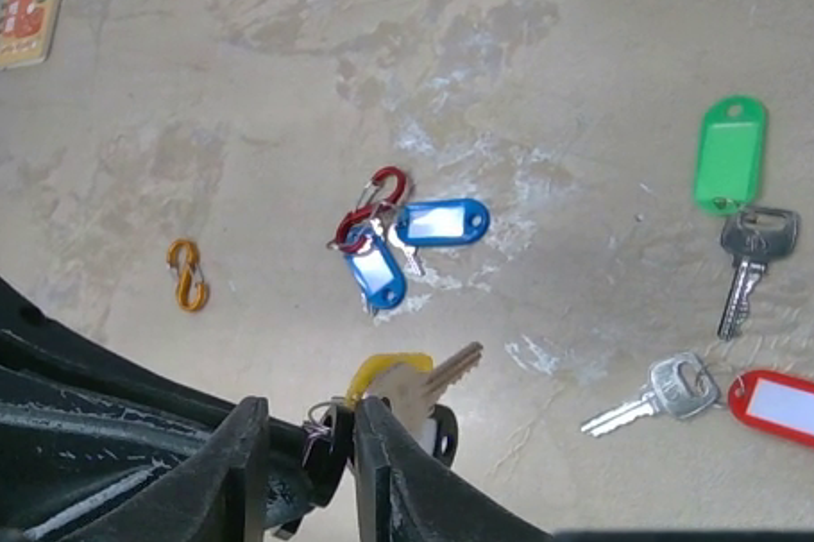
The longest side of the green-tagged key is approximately 0.05 m.
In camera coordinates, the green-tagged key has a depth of 0.27 m.
